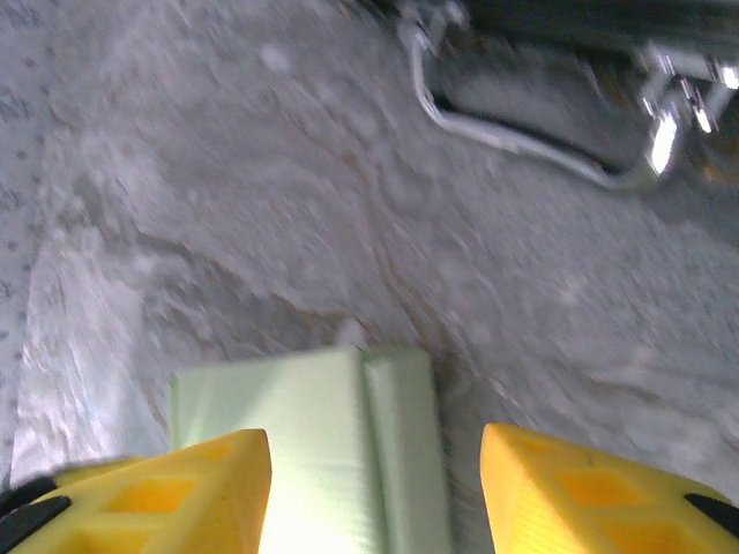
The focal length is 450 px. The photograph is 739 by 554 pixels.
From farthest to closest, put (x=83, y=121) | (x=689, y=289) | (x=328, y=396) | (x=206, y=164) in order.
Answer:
(x=83, y=121) → (x=206, y=164) → (x=328, y=396) → (x=689, y=289)

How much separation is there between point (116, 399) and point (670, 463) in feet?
1.32

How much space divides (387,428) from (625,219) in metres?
0.11

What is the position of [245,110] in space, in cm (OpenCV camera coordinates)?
(-8.1, -10.9, 29.1)

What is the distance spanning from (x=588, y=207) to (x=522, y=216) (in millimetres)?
24

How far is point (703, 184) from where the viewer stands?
0.14m

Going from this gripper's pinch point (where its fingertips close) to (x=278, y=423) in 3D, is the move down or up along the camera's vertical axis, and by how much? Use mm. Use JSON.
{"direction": "down", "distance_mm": 25}

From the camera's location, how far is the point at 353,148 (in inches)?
9.06

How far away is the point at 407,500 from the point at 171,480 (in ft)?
0.34

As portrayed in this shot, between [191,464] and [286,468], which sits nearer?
[191,464]

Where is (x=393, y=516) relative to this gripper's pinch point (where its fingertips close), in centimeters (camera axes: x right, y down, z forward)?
(0.6, 4.6, 6.0)

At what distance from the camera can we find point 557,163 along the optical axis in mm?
167

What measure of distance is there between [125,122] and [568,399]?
42.4 cm

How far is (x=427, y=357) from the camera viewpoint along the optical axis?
19.1cm

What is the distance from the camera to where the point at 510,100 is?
0.587 feet

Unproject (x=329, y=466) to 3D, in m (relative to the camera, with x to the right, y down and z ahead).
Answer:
(-0.015, 0.070, 0.165)

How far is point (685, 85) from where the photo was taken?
0.12 metres

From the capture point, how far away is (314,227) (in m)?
0.24

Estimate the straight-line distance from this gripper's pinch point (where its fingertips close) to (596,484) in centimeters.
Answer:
4.1

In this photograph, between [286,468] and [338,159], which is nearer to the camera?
[286,468]

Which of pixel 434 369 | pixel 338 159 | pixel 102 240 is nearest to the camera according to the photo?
pixel 434 369

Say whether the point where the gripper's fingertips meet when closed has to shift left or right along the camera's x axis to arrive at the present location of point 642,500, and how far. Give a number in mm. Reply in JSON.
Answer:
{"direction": "right", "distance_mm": 37}

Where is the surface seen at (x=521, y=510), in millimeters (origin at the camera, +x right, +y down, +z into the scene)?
(24, 37, 71)

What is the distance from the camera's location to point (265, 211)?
0.894 ft

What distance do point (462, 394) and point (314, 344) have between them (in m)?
0.09

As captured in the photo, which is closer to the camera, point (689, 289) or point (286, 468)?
point (689, 289)

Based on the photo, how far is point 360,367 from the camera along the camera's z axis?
0.534 feet
